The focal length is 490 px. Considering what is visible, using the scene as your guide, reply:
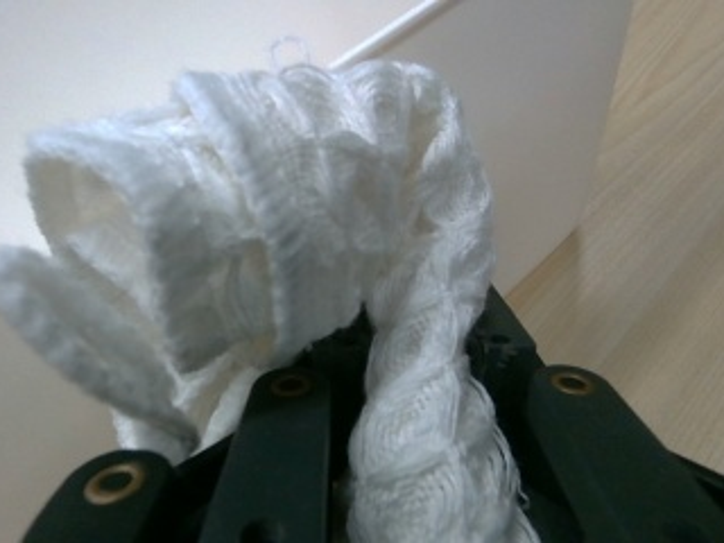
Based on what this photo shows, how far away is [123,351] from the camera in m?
0.07

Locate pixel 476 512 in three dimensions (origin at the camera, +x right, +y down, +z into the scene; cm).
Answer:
(1.4, 3.0, 6.1)

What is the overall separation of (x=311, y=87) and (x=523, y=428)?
57mm

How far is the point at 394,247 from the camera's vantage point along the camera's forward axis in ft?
0.24

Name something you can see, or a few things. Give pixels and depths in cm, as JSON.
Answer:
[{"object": "cloth", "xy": [279, 216], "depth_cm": 6.1}]

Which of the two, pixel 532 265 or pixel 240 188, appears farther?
pixel 532 265

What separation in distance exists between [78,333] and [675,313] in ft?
0.67

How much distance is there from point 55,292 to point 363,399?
0.05 metres

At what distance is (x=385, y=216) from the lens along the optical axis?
0.07 m

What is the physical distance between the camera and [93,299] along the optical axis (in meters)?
0.07

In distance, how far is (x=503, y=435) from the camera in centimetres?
7.6

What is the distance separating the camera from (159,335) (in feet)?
0.24

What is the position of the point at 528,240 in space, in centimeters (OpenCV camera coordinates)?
(6.7, -1.2, 19.7)

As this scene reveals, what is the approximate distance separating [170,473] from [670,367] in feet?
0.60

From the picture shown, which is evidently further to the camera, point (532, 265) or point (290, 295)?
point (532, 265)

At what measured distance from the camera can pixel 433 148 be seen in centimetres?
7.4

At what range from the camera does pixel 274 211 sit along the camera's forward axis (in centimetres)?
6.1

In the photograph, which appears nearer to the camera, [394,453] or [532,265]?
[394,453]
